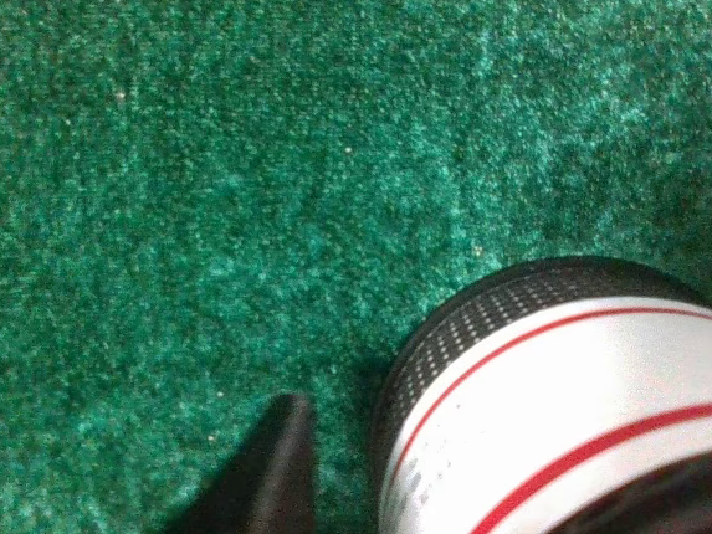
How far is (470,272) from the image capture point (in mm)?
148

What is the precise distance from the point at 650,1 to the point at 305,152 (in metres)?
0.069

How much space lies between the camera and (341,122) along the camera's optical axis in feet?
0.467

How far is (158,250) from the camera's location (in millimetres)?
147

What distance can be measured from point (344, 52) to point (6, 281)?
0.078 m

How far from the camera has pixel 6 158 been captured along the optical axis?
0.471 ft

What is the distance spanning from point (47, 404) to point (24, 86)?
0.203 feet

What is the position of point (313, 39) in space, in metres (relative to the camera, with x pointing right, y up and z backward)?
(-0.008, 0.042, -0.140)

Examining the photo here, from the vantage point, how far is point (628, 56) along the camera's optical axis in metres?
0.140

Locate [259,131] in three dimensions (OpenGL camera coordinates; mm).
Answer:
(-18, 26, -143)

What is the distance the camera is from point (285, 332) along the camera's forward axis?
0.150 m

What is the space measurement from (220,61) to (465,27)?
0.046 metres

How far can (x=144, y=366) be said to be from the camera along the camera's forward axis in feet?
0.497

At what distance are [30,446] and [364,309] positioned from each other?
73 mm

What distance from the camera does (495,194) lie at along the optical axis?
5.70 inches

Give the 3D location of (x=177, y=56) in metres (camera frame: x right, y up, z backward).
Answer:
(-0.033, 0.039, -0.140)

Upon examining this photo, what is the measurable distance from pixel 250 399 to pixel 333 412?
1.7 centimetres

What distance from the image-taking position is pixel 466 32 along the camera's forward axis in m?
0.139
